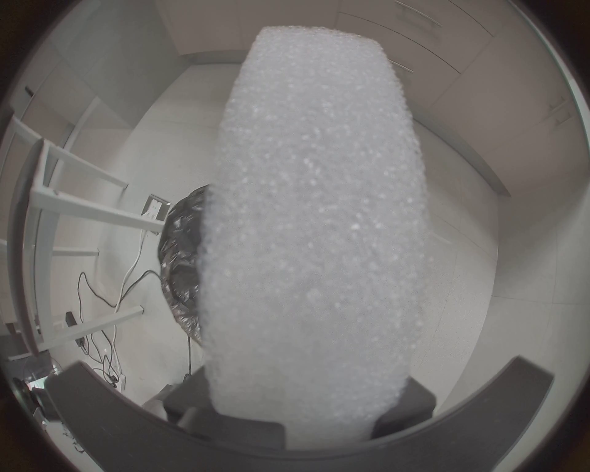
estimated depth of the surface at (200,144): 47.2 cm
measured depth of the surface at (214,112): 49.0 cm
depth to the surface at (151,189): 44.6 cm
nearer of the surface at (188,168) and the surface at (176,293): the surface at (176,293)
